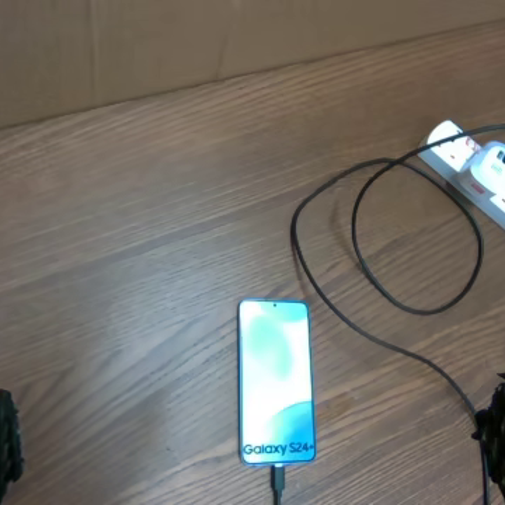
How long is the phone, as best you can tell?
1) 6.2 in 2) 3.2 in 3) 12.0 in
Answer: 1)
Grasp planning: width of the phone?
1) 13.0 in 2) 1.4 in 3) 6.2 in 4) 3.0 in
Answer: 4)
